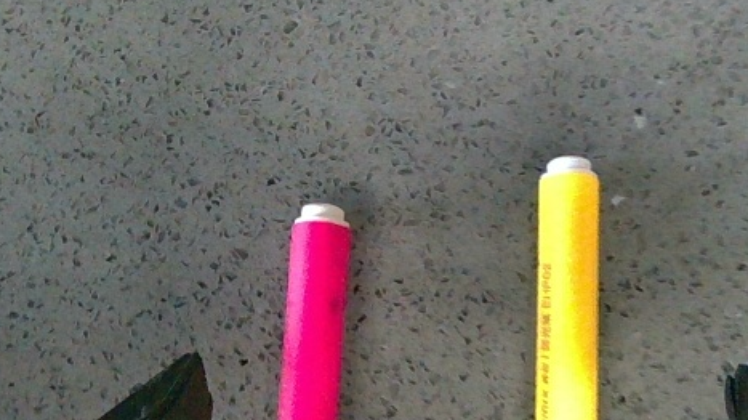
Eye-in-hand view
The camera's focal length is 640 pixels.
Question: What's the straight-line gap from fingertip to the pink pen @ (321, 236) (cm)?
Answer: 6.9 centimeters

